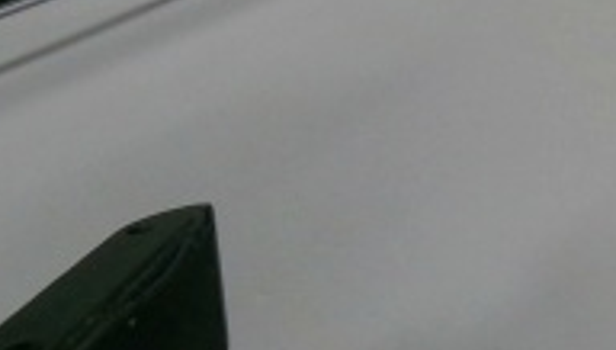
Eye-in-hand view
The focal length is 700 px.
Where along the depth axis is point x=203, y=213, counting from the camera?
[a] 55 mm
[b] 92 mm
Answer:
[b] 92 mm
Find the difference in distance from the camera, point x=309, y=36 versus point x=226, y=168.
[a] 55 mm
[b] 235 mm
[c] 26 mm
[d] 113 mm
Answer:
[c] 26 mm
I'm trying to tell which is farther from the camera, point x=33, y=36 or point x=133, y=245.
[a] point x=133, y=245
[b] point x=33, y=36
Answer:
[b] point x=33, y=36
